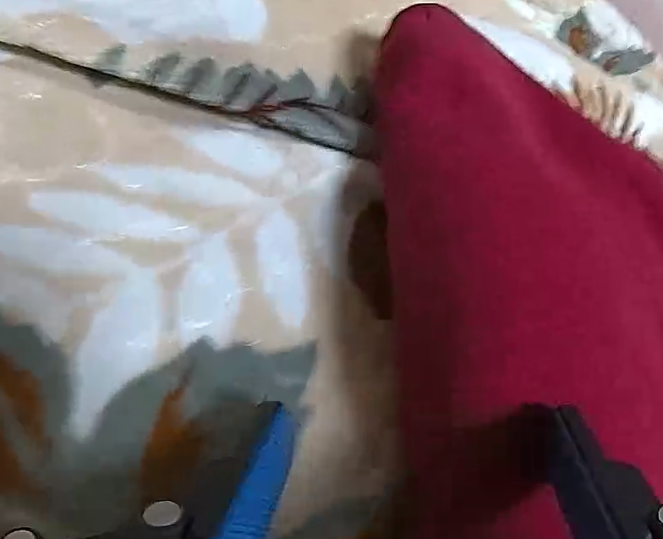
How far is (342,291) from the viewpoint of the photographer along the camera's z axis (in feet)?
0.54

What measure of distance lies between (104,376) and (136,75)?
9.9cm

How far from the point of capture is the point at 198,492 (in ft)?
0.28

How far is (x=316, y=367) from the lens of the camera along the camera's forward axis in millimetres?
146

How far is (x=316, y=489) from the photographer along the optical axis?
126 mm

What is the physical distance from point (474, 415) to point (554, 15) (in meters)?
0.41

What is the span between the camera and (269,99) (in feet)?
0.61

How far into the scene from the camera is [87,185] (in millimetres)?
141

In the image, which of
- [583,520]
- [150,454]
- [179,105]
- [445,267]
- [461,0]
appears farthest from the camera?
[461,0]

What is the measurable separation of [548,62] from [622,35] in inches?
7.00

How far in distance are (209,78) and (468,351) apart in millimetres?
128

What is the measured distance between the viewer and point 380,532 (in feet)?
0.41

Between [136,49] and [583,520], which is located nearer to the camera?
[583,520]

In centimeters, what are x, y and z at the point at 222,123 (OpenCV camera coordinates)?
(-3.8, -5.0, 17.3)

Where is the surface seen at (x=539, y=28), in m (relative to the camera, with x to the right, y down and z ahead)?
(0.156, -0.193, 0.357)

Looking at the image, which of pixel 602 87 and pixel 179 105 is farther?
pixel 602 87

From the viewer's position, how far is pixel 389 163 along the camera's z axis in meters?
0.18

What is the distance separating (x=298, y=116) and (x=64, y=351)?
118 millimetres

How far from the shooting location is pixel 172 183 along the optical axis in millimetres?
154

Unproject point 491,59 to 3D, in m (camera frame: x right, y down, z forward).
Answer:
(0.063, -0.088, 0.197)

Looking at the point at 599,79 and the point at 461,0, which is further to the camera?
the point at 599,79

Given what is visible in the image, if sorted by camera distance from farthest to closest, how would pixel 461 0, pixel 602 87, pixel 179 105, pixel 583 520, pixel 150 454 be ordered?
pixel 602 87
pixel 461 0
pixel 179 105
pixel 150 454
pixel 583 520

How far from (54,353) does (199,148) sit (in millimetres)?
81
